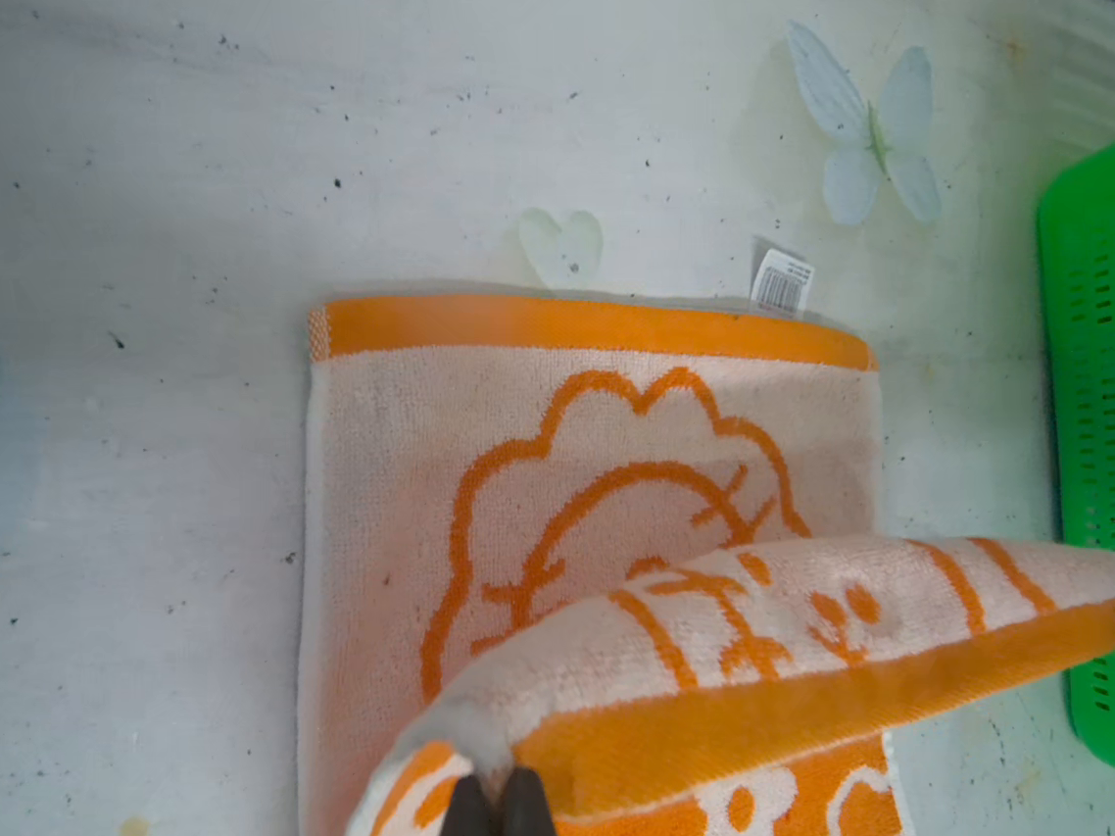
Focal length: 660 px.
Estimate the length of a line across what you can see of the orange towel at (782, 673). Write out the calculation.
Actual size: about 21.2 cm
Opposite edges: (301, 673), (1047, 673)
Apparent size = 1047 - 301 = 746 px
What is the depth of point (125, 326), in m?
0.16
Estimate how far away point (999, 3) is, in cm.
36.2
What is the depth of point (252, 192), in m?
0.18
